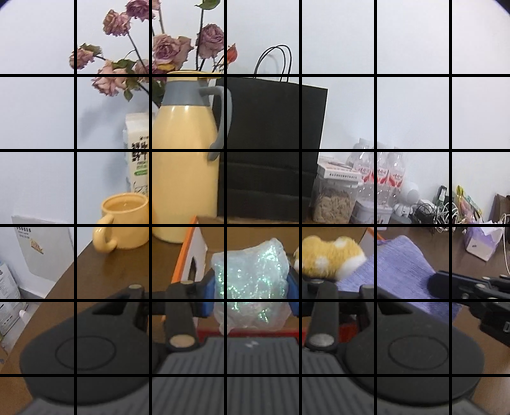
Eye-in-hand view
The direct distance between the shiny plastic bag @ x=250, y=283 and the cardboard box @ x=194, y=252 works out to nine inches.
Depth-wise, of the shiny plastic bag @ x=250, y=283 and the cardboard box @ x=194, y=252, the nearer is the shiny plastic bag.
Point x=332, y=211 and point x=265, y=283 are nineteen inches apart.
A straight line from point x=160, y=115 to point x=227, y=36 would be thirteen inches long.
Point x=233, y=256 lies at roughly six inches from the camera.
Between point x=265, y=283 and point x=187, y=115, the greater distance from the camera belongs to point x=187, y=115.
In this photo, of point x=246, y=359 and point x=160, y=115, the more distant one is point x=160, y=115.
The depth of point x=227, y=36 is twenty inches.
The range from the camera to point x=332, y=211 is twenty-two inches.
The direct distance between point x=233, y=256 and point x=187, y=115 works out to twelve inches.
